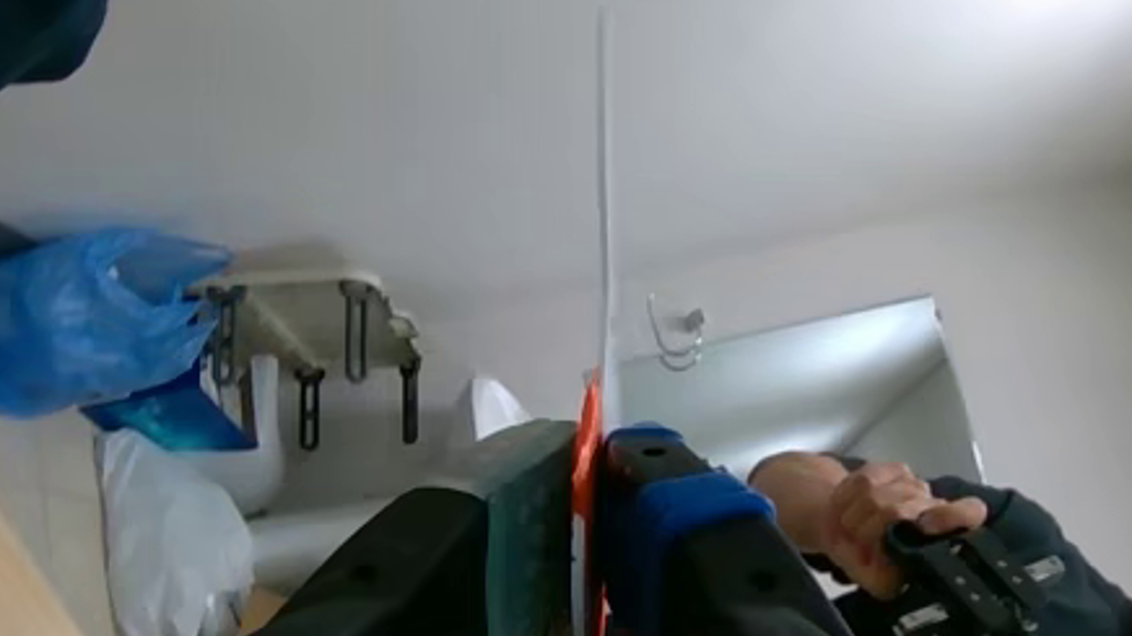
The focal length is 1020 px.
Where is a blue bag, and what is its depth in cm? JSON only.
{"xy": [71, 323], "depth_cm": 162.7}
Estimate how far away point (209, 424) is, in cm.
197.2
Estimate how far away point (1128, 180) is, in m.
2.460
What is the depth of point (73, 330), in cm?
163.1
